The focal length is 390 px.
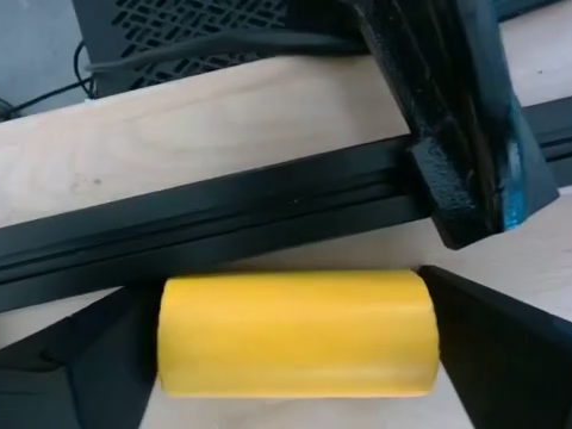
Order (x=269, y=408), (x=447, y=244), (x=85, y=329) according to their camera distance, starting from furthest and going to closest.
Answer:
(x=269, y=408), (x=447, y=244), (x=85, y=329)

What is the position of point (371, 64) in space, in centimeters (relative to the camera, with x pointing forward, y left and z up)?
(10.0, -2.2, 3.8)

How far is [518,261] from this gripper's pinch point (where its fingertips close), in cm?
6.3

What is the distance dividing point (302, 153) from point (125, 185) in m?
0.048

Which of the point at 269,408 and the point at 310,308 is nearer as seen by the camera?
the point at 310,308

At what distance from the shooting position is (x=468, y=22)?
7.0 cm

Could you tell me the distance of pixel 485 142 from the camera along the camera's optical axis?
7.7cm

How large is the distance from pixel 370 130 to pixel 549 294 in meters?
0.070

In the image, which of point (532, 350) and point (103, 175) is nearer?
point (532, 350)

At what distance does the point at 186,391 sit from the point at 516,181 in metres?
0.082

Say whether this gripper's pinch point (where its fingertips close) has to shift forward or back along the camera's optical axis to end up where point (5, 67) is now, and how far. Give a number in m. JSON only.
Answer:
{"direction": "forward", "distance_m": 0.462}

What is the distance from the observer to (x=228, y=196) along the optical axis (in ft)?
0.281

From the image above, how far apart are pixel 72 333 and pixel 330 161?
62mm

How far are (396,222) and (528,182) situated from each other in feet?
0.088

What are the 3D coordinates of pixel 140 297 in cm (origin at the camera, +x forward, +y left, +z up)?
(8.3, 3.2, -1.8)

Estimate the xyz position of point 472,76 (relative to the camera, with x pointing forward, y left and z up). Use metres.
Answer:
(0.073, -0.034, 0.025)

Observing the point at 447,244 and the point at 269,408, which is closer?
the point at 447,244

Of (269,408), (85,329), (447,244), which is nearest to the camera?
(85,329)

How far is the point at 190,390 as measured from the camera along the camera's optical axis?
3.29 inches

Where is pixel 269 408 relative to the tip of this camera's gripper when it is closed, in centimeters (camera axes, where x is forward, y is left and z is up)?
(0.5, 0.7, -3.8)

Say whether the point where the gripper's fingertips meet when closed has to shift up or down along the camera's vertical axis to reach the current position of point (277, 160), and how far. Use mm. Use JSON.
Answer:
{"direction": "up", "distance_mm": 35}

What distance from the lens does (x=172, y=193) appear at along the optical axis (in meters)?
0.085

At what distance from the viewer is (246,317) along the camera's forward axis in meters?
0.081

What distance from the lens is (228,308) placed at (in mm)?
82

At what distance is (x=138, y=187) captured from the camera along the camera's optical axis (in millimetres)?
102

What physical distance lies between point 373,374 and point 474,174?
0.154 ft

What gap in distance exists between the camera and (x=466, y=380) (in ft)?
0.288
